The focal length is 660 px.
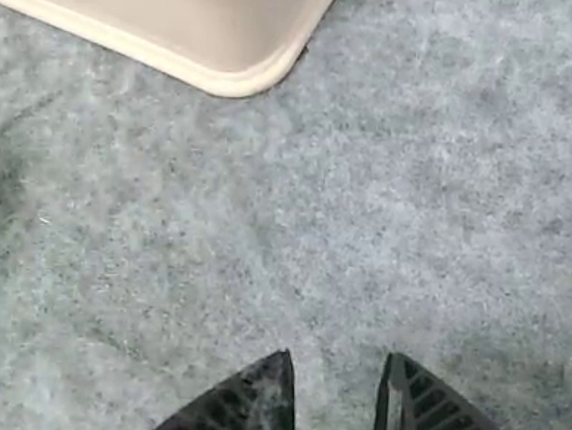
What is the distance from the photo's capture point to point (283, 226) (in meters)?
0.18

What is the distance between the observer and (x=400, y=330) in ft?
0.54

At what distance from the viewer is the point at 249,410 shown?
0.11 meters

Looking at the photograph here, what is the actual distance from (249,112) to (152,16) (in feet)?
0.12

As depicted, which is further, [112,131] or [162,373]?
[112,131]

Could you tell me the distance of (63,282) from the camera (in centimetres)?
18.1

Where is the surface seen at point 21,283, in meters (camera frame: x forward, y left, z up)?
(0.182, 0.070, -0.018)

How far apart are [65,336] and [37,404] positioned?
1.8cm

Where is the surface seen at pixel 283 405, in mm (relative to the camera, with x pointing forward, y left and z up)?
(114, 1, -33)

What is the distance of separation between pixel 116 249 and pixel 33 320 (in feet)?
0.09

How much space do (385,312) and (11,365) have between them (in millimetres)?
96

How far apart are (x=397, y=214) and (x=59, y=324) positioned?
0.09 meters

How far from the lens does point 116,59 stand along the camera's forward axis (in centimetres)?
21.0

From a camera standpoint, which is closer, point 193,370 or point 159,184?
point 193,370

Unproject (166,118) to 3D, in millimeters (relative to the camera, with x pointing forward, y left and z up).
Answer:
(199, 34, 28)

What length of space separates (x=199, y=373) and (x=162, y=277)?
28 millimetres

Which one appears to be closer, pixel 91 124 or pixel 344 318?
pixel 344 318

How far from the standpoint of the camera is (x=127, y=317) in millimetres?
175

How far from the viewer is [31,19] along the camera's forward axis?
0.724 feet

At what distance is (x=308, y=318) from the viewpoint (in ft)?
0.56

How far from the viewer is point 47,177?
0.641 feet
